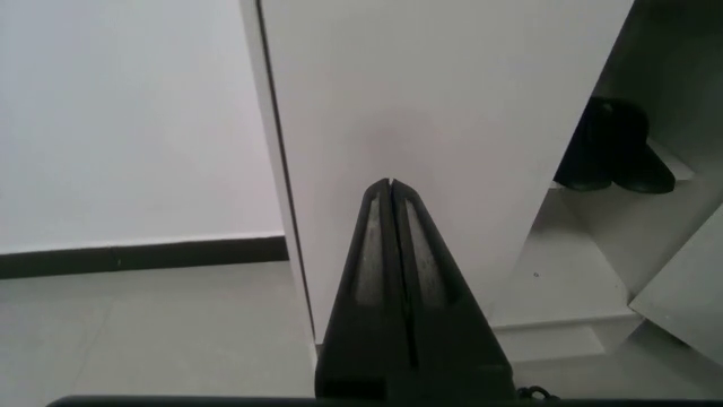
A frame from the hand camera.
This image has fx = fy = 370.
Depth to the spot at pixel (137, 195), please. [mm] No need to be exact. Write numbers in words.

Six hundred eighteen millimetres.

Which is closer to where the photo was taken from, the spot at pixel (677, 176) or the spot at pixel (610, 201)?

The spot at pixel (677, 176).

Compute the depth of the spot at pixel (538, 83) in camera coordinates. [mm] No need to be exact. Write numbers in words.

Two hundred fifty-nine millimetres.

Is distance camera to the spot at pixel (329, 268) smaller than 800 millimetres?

Yes.

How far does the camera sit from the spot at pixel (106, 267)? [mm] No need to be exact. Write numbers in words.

Seven hundred eleven millimetres.

